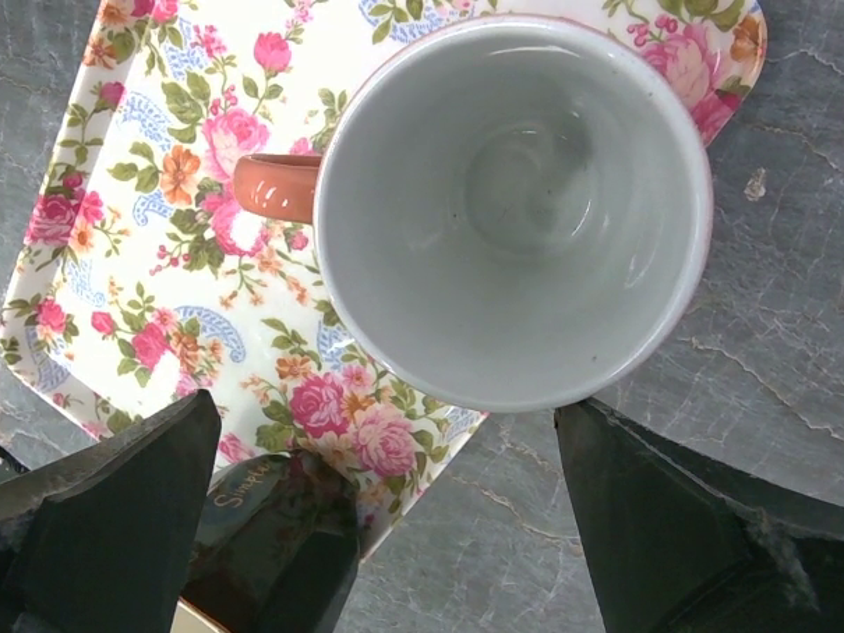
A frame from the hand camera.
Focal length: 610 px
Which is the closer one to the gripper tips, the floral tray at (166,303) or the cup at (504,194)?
cup

